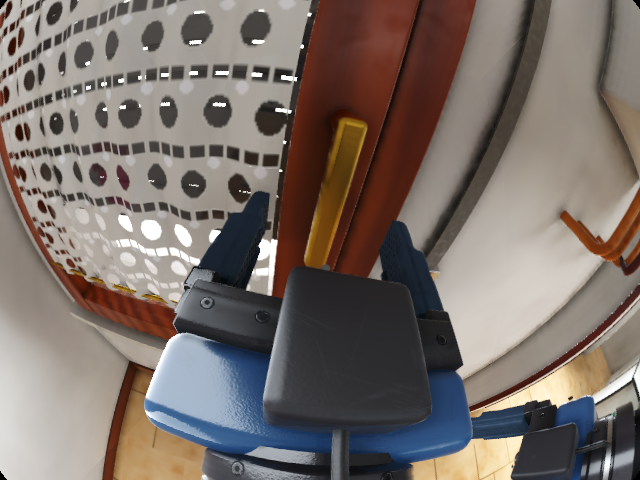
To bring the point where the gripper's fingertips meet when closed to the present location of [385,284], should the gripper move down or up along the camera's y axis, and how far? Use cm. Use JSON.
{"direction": "down", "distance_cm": 2.2}

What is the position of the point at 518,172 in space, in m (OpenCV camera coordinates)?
(0.246, -0.084, 0.214)

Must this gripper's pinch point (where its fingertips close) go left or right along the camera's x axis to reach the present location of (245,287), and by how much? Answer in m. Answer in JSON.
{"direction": "left", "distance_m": 0.043}

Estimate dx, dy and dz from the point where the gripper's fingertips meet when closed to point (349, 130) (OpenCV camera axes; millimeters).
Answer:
(11, -49, -37)

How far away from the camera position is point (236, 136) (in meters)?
0.16

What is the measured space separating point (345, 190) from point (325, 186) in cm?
1.3

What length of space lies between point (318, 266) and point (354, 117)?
0.381ft

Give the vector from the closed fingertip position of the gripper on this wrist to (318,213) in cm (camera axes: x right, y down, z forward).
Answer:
(-0.6, -0.7, 0.1)

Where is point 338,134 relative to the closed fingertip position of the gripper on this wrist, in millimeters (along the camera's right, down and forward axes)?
(5, -48, -34)

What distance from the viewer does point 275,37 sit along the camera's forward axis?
110 millimetres

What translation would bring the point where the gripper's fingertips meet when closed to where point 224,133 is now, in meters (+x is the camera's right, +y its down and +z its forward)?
(-0.079, -0.071, 0.004)

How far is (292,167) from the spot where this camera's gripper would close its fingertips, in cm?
6.3

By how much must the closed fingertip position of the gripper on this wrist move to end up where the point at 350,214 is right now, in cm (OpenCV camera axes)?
(2.3, -1.2, 6.1)

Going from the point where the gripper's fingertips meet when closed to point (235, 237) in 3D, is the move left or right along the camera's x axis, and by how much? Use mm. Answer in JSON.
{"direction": "left", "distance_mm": 45}

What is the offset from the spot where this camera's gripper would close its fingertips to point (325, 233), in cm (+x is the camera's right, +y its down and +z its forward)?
(-0.2, 0.7, 1.1)

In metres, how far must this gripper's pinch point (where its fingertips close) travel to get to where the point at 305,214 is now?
0.06

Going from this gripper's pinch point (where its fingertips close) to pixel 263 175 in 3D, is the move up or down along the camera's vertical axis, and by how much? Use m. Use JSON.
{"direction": "up", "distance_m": 0.039}

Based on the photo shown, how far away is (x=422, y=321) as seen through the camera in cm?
7.6

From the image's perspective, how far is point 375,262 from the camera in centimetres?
28.4

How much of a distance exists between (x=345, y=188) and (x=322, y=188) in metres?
0.01
